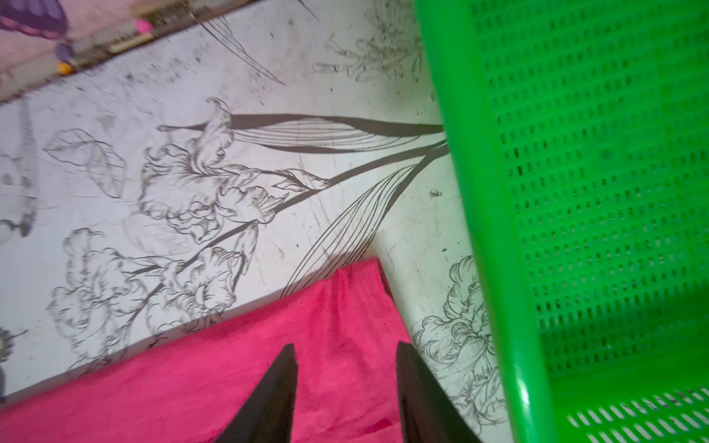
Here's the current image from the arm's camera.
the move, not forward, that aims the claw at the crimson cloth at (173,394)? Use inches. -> 5.6 inches to the left, then 4.8 inches down.
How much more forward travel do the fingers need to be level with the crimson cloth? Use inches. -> 2.2 inches.
